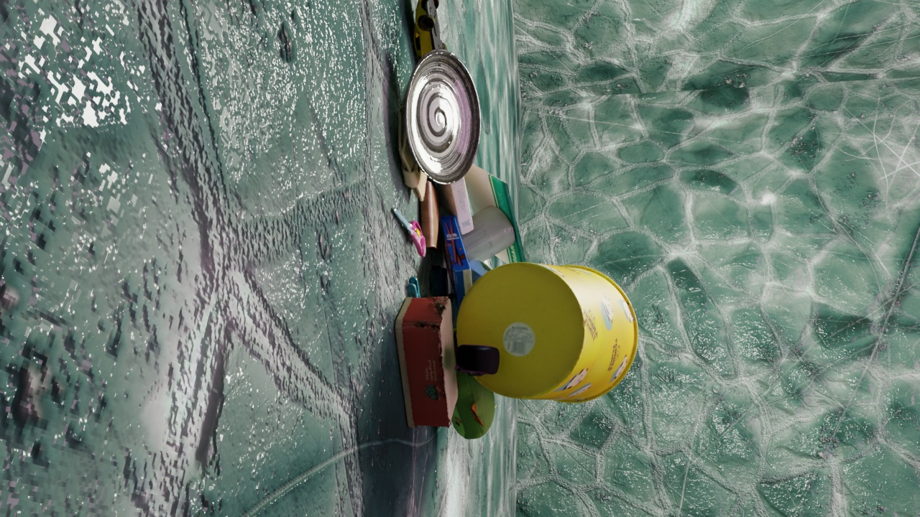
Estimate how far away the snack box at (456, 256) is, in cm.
105.1
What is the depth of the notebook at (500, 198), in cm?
122.0
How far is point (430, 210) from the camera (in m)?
1.030
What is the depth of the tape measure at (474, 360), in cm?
85.8
